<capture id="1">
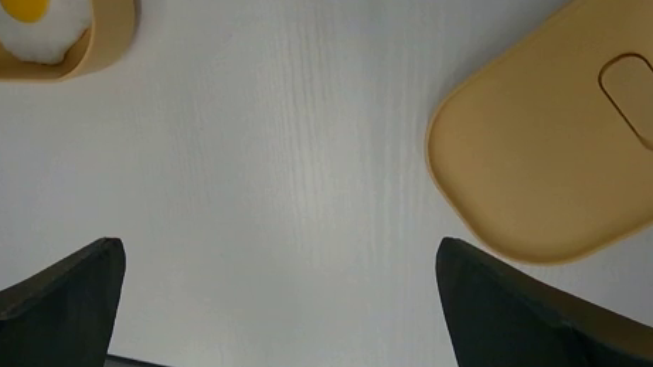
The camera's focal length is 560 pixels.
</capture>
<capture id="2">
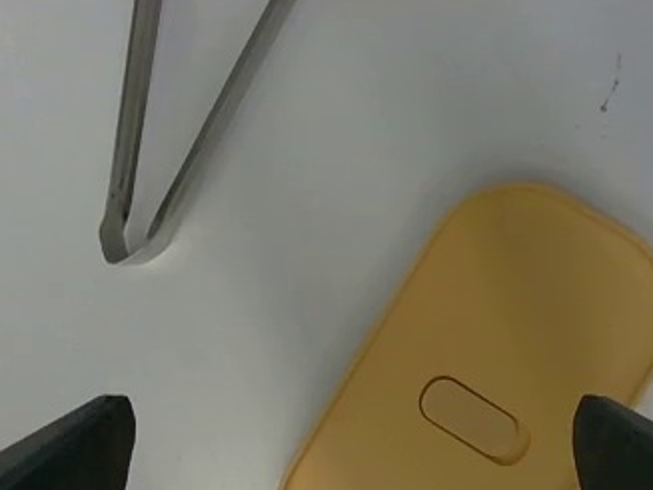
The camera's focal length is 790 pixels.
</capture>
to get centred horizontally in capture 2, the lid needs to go left.
